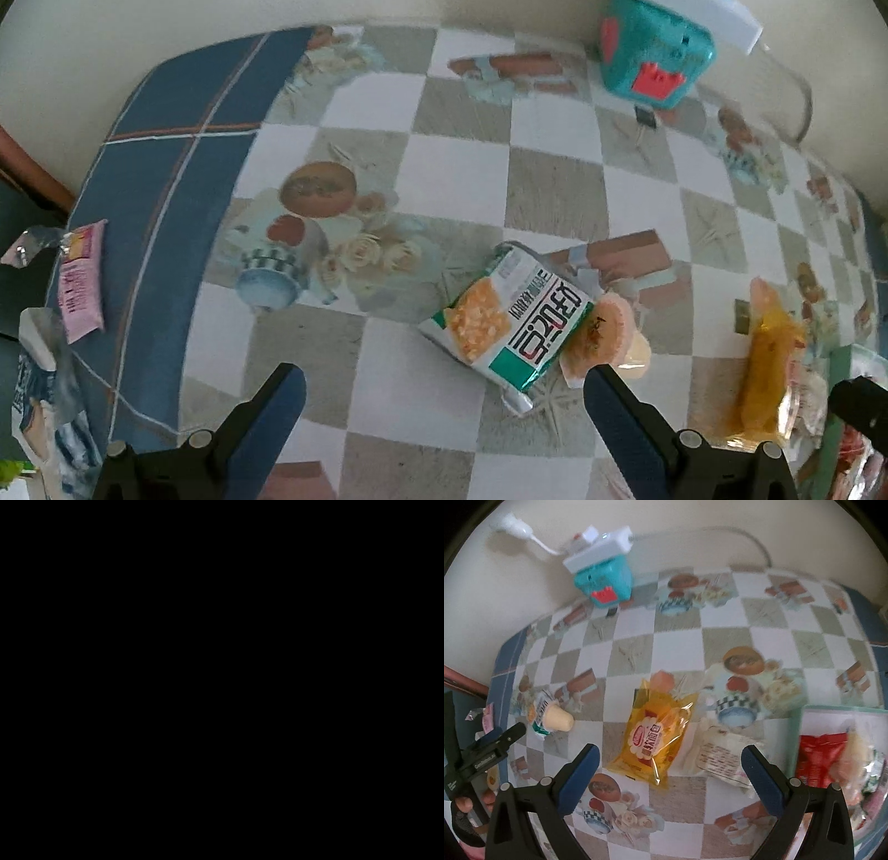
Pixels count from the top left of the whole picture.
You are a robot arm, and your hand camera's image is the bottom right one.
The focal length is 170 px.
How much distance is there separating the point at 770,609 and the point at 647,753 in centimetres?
25.3

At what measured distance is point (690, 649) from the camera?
209mm

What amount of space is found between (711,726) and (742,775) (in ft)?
0.205

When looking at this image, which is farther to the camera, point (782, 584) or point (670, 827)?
point (782, 584)

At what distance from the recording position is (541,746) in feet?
0.749

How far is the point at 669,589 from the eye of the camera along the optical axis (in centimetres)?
24.5

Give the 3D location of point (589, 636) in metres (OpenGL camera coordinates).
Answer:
(-0.136, 0.101, -0.258)

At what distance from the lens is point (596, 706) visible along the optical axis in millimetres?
219

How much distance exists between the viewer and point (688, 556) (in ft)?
0.746

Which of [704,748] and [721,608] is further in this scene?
[721,608]

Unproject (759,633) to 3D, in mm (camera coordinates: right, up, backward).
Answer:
(119, 82, -193)

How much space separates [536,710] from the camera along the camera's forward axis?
216mm

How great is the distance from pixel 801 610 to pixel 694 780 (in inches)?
11.49

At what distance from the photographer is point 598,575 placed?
188 mm

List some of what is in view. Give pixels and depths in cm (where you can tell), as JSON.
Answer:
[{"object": "teal box", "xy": [604, 579], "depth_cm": 20.0}, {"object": "light green tray", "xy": [796, 724], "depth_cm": 13.9}, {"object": "yellow bread packet", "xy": [656, 731], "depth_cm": 15.3}, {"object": "white power strip", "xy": [598, 548]}, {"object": "red bag", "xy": [818, 754]}, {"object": "white wrapped snack", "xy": [718, 756], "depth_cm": 15.4}]

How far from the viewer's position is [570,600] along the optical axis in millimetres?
305

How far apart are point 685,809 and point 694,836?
41 millimetres
